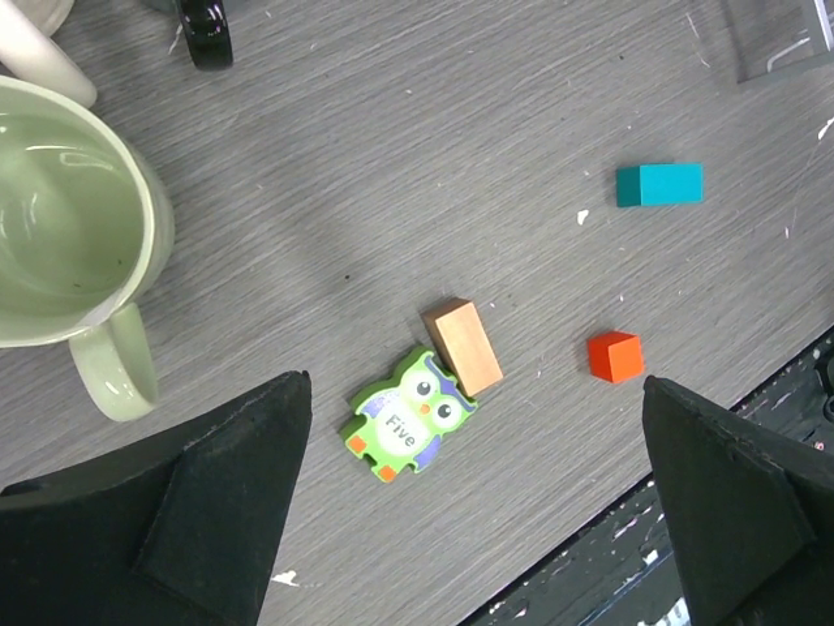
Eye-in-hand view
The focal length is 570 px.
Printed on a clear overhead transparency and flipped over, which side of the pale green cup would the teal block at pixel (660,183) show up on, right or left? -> Left
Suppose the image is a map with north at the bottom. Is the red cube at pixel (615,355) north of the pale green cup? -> Yes
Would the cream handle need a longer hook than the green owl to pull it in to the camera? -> No
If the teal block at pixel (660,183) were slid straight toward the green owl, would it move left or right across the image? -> Left
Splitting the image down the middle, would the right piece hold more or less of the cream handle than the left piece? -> Less
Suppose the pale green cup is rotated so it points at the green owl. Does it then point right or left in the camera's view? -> Right
